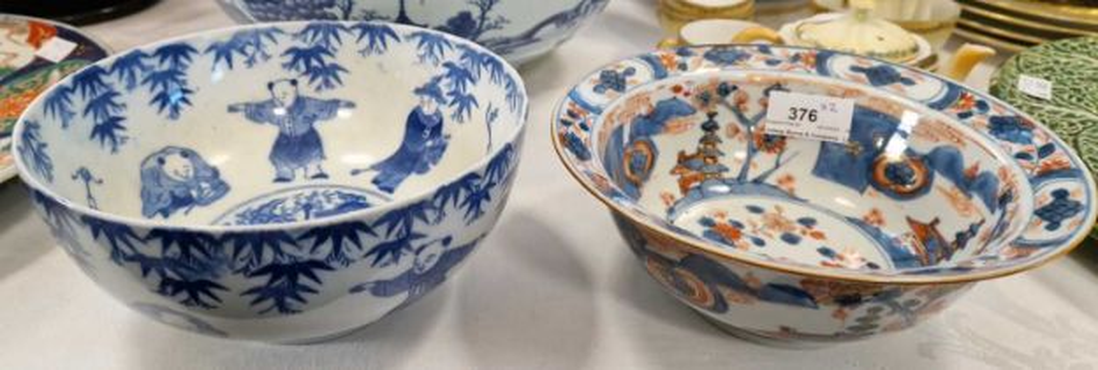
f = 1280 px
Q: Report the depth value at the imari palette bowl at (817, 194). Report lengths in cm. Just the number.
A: 66.9
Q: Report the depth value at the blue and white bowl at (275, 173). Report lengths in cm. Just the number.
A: 67.0
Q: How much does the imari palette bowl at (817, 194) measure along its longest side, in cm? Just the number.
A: 26.4
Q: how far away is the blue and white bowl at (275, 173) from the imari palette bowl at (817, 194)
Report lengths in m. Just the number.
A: 0.284
